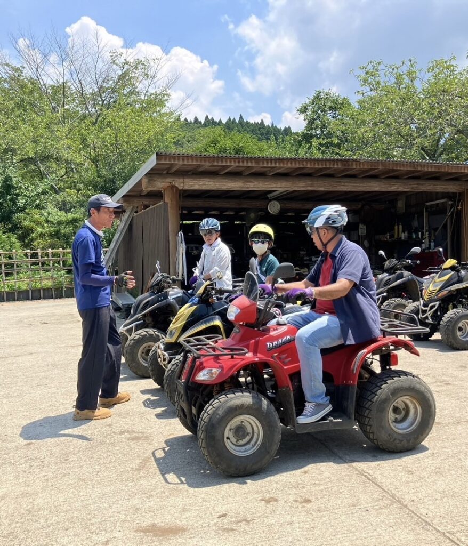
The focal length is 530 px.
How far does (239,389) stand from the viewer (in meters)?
3.53

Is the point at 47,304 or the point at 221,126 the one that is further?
the point at 221,126

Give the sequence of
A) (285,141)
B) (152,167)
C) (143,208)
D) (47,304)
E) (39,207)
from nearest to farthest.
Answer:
(152,167) < (143,208) < (47,304) < (39,207) < (285,141)

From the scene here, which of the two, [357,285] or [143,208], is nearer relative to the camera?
[357,285]

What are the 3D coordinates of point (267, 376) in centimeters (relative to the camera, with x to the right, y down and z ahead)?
(26, 79, 402)

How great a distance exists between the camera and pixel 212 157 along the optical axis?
28.2 ft

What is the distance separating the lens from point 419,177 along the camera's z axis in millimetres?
11234

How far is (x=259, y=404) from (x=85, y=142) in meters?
26.6

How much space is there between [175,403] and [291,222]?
13.1m

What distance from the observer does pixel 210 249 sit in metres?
6.07

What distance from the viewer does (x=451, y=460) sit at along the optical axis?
12.0 ft

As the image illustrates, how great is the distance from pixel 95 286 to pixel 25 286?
14.7 m

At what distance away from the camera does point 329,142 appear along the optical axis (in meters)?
30.2

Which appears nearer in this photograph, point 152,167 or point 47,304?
point 152,167

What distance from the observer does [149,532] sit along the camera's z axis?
281 cm

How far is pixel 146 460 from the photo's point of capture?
3.84 m

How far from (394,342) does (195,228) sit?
12.5 metres

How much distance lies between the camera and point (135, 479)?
3.51m

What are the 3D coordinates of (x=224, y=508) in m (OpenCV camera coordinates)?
(-0.05, 1.36, 3.04)

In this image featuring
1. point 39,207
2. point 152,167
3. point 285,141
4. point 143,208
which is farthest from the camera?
point 285,141

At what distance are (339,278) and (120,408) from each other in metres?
2.77

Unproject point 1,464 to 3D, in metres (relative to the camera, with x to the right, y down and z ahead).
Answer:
(-1.71, 1.41, 3.88)

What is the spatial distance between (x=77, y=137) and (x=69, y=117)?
14.9ft
